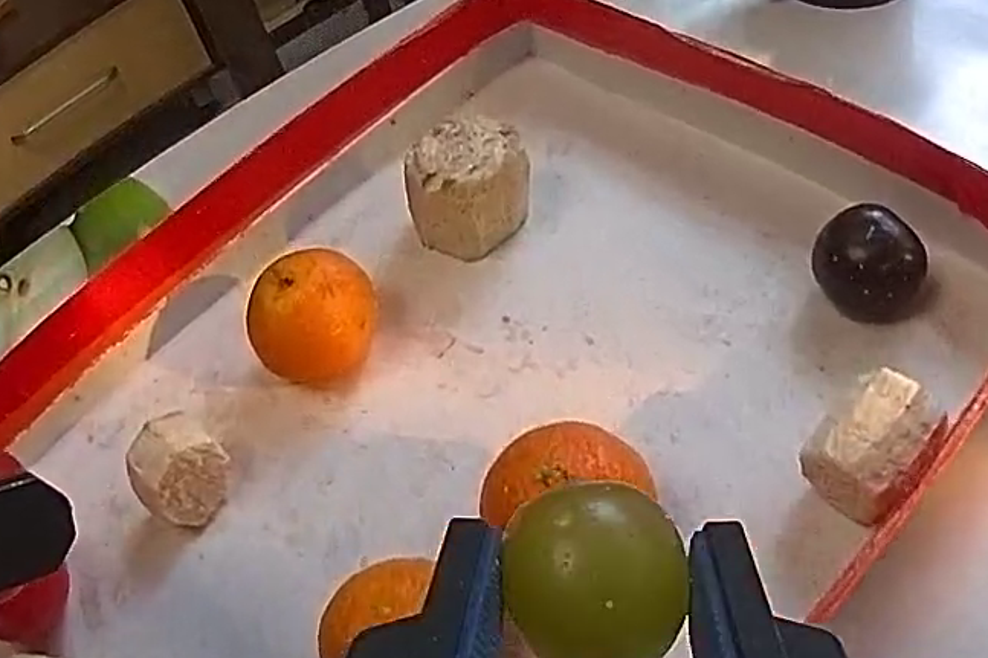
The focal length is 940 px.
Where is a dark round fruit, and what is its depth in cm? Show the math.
Location: (871, 264)
Endpoints: (827, 221), (915, 310)
Size in pixels = √((915 - 827)² + (310 - 221)²) = 125 px
Real size ≈ 3.1 cm
Depth = focal length × real size / size in pixels = 940 × 3.1 / 125 = 23.3 cm
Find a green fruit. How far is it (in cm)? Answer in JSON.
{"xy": [599, 580], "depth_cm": 11.7}
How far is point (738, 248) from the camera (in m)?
0.251
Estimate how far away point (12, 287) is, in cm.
27.4
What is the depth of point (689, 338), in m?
0.235
